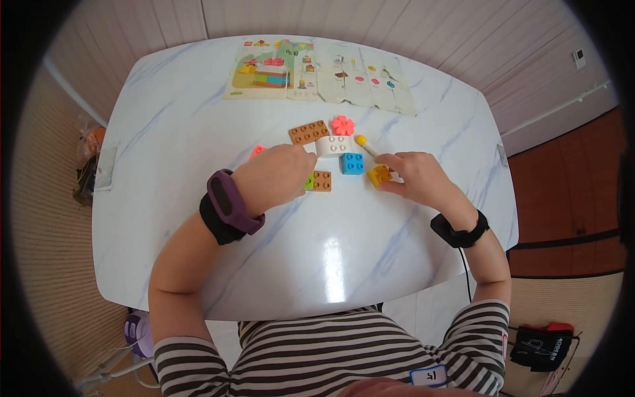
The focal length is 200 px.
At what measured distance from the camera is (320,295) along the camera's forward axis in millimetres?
297

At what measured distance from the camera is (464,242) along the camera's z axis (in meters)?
0.251

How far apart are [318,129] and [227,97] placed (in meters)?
0.183

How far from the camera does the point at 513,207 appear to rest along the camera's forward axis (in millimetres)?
462

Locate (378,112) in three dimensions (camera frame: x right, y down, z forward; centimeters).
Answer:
(11.8, -17.8, 37.7)

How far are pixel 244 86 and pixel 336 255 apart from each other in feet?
1.132

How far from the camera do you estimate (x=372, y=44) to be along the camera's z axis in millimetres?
439

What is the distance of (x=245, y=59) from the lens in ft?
1.099

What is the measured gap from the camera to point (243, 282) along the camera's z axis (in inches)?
10.85

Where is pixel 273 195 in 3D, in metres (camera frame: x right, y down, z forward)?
(-0.048, -0.004, 0.201)

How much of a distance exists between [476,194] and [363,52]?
18.17 inches

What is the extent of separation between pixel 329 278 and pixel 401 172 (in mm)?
192

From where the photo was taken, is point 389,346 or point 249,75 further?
point 249,75

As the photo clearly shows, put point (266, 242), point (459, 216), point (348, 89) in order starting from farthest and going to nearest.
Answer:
point (348, 89) → point (266, 242) → point (459, 216)

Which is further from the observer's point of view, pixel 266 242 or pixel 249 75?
pixel 249 75

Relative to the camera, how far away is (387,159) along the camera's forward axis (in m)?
0.288

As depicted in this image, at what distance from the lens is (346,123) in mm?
334

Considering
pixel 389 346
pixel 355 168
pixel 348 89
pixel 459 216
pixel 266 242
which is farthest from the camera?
pixel 348 89

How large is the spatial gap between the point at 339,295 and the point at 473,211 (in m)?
0.245

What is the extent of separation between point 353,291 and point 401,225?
0.472 feet

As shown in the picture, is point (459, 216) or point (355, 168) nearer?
point (459, 216)

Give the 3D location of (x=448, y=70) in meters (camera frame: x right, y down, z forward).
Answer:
(0.447, -0.455, 0.501)

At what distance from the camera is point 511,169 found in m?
1.059
